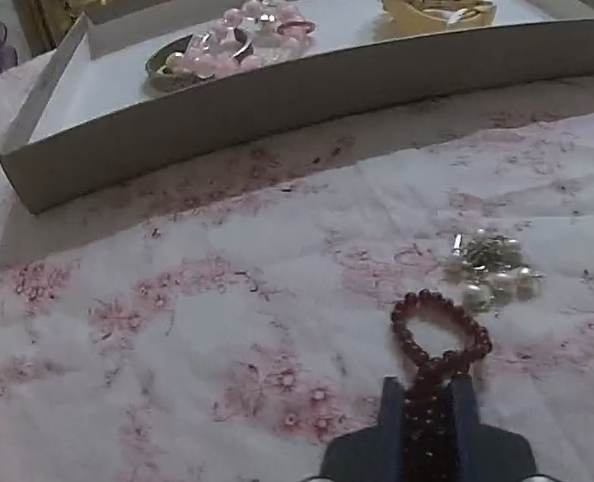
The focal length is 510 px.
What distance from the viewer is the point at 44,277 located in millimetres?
191

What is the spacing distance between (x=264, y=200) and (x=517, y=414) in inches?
4.72

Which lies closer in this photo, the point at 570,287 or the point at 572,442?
the point at 572,442

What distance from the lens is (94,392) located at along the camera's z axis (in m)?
0.148

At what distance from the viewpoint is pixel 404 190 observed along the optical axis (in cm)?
18.4

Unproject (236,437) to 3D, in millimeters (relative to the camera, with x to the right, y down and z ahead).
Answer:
(-18, 52, 129)

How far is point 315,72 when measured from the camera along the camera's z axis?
0.204m

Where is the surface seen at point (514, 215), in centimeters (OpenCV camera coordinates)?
(7.5, -1.0, 16.4)

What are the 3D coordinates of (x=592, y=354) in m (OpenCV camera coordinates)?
(0.081, 0.032, 0.121)

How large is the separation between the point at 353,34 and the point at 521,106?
123 millimetres

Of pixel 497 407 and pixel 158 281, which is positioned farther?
pixel 158 281

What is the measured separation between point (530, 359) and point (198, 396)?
9.4 centimetres

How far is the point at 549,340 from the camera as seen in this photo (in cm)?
12.8

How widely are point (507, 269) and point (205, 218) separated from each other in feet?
0.367

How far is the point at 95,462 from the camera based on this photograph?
0.429 feet

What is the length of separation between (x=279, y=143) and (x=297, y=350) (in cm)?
10.5

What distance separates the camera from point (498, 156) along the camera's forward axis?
0.189 metres

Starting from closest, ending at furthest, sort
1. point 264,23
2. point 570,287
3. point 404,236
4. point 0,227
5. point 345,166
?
point 570,287 < point 404,236 < point 345,166 < point 0,227 < point 264,23

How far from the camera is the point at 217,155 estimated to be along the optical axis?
0.222m

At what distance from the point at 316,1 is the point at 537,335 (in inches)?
11.90

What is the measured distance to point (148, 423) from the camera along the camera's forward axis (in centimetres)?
13.7

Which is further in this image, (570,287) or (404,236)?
(404,236)

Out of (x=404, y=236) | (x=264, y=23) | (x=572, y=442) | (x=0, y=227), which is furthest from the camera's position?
(x=264, y=23)
